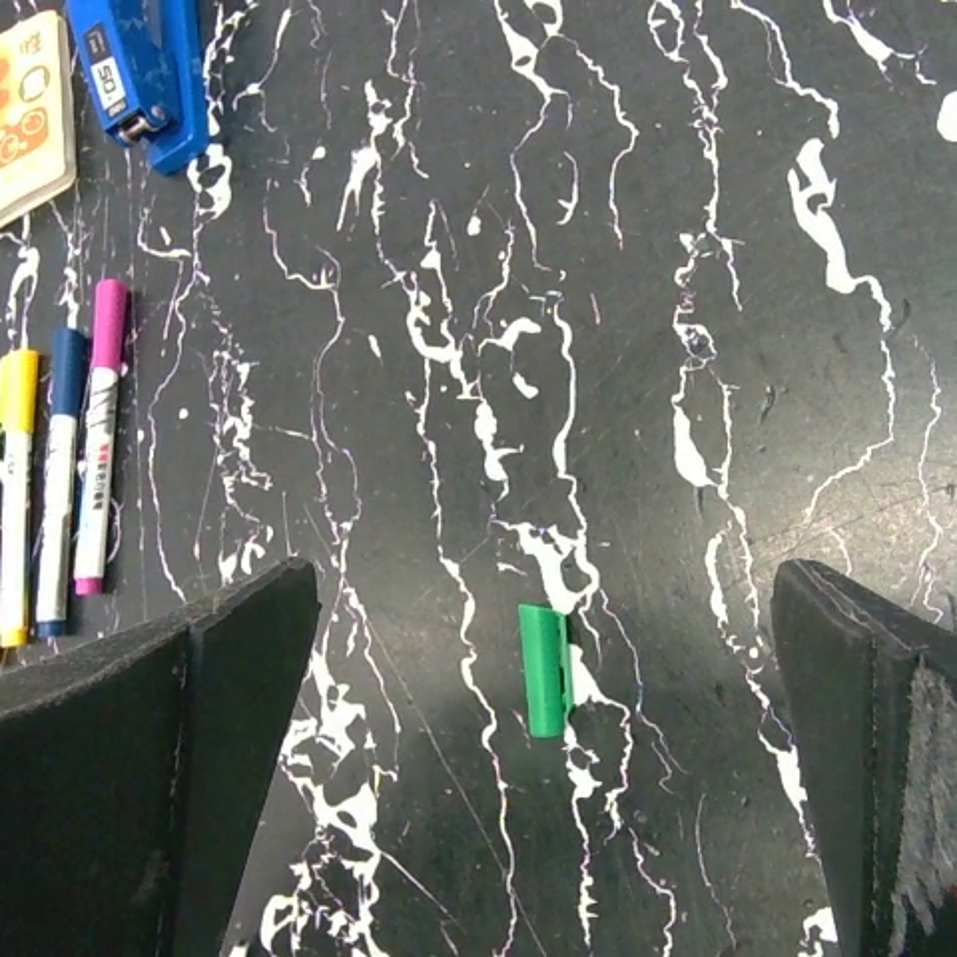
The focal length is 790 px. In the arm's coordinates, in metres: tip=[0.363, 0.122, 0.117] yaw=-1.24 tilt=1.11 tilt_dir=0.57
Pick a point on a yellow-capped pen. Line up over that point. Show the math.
Yellow-capped pen: at (18, 367)
Going straight down, the gripper lands at: (693, 594)
Offset right in the image ≈ -0.325 m
Offset up in the image ≈ 0.113 m
Image right, in the arm's axes = (cos(yaw), sin(yaw)) = (cos(-1.24), sin(-1.24)) = (0.325, -0.946)
Image up, in the arm's axes = (-sin(yaw), cos(yaw)) = (0.946, 0.325)
Move = offset right · image right + offset up · image up = -0.325 · (0.325, -0.946) + 0.113 · (0.946, 0.325) = (0.001, 0.344) m
Target = tip + move = (0.363, 0.122) + (0.001, 0.344) = (0.364, 0.466) m
Length of the move = √(0.001² + 0.344²) = 0.344 m
Lined up already (within 0.02 m)? 0.344 ≥ 0.02, so no
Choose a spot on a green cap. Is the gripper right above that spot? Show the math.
Green cap: at (547, 656)
Going straight down, the gripper lands at: (693, 594)
Offset right in the image ≈ -0.044 m
Offset up in the image ≈ -0.019 m
Image right, in the arm's axes = (cos(yaw), sin(yaw)) = (cos(-1.24), sin(-1.24)) = (0.325, -0.946)
Image up, in the arm's axes = (-sin(yaw), cos(yaw)) = (0.946, 0.325)
Move = offset right · image right + offset up · image up = -0.044 · (0.325, -0.946) + (-0.019) · (0.946, 0.325) = (-0.032, 0.035) m
Target = tip + move = (0.363, 0.122) + (-0.032, 0.035) = (0.331, 0.157) m
Length of the move = √((-0.032)² + 0.035²) = 0.047 m
Lined up (within 0.02 m)? 0.047 ≥ 0.02, so no
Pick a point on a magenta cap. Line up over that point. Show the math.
Magenta cap: at (112, 294)
Going straight down, the gripper lands at: (693, 594)
Offset right in the image ≈ -0.261 m
Offset up in the image ≈ 0.138 m
Image right, in the arm's axes = (cos(yaw), sin(yaw)) = (cos(-1.24), sin(-1.24)) = (0.325, -0.946)
Image up, in the arm's axes = (-sin(yaw), cos(yaw)) = (0.946, 0.325)
Move = offset right · image right + offset up · image up = -0.261 · (0.325, -0.946) + 0.138 · (0.946, 0.325) = (0.046, 0.292) m
Target = tip + move = (0.363, 0.122) + (0.046, 0.292) = (0.409, 0.414) m
Length of the move = √(0.046² + 0.292²) = 0.296 m
Lined up already (within 0.02 m)? 0.296 ≥ 0.02, so no
